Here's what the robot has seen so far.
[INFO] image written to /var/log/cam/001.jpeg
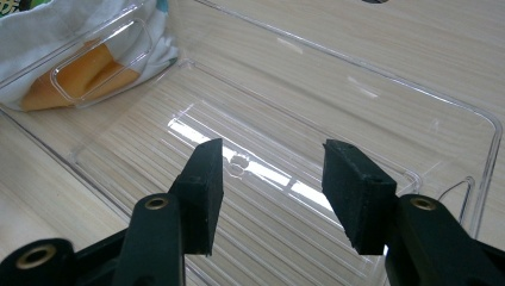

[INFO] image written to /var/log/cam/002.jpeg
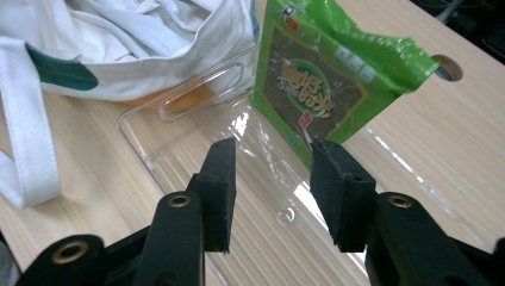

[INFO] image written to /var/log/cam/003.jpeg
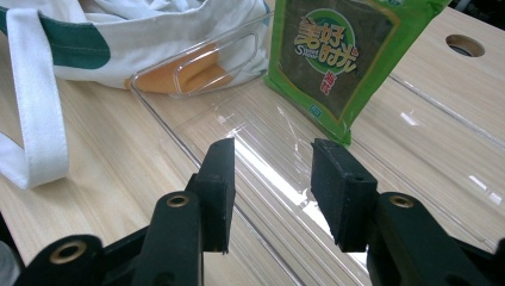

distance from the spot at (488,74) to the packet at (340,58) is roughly 26.1 cm
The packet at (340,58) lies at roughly 19.2 cm from the camera.
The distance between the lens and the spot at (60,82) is 27.2 cm.
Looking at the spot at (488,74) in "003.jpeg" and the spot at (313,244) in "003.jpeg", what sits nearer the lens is the spot at (313,244) in "003.jpeg".
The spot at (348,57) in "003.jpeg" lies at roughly 18.6 cm from the camera.
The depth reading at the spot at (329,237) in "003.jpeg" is 20.0 cm.
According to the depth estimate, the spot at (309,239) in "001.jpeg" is 18.2 cm from the camera.
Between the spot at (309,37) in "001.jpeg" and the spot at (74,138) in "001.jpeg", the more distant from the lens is the spot at (309,37) in "001.jpeg".
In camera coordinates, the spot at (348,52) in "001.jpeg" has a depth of 28.9 cm.
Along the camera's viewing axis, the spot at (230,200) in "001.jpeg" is 19.8 cm out.
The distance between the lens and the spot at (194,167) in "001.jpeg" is 8.1 cm.
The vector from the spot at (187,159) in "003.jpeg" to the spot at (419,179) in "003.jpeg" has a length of 21.0 cm.
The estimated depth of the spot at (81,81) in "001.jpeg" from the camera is 22.2 cm.
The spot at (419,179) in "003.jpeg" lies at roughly 23.3 cm from the camera.
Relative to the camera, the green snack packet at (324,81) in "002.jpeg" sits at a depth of 18.6 cm.
